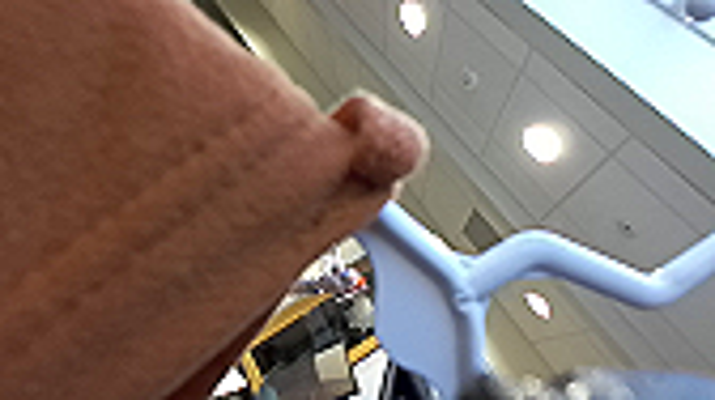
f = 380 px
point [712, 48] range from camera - 1.46 m
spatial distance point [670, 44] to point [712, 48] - 0.15 m
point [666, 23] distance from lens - 1.51 m
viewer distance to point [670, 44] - 1.48 m
